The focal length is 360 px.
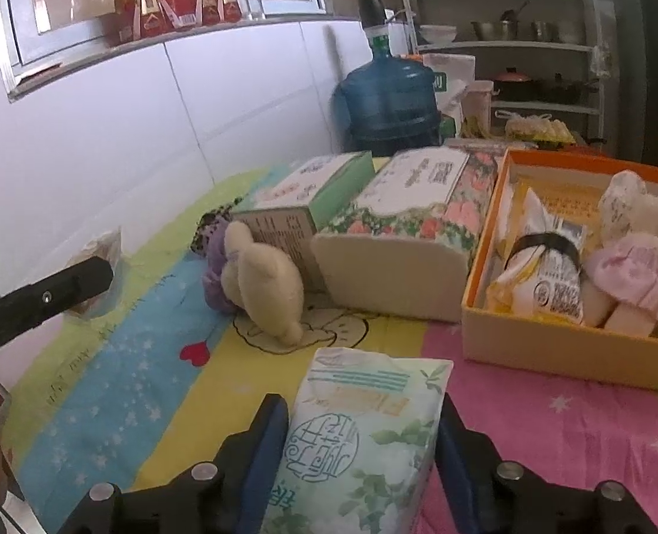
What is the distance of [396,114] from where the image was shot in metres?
0.924

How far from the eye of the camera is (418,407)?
0.327 feet

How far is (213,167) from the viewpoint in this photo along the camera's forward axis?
1.893ft

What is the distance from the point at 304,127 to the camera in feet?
2.702

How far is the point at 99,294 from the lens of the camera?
0.514 feet

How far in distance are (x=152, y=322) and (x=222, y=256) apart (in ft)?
0.337

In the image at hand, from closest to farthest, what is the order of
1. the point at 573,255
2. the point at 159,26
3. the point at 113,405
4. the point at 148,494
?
the point at 148,494 → the point at 573,255 → the point at 113,405 → the point at 159,26

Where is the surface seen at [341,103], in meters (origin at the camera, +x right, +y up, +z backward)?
(0.029, 0.486, -0.987)

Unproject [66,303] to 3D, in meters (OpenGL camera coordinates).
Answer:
(-0.128, -0.013, -0.140)

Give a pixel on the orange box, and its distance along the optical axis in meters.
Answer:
(598,360), 0.121 meters

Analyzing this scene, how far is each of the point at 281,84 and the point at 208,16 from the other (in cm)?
25.7

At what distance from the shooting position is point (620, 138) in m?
1.488

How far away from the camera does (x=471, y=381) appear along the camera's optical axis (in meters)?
0.154

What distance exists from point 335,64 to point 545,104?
50.56 inches

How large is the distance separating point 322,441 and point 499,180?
226mm

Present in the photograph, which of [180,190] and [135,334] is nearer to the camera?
[135,334]

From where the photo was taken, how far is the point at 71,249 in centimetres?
35.7

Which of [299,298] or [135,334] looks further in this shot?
[135,334]
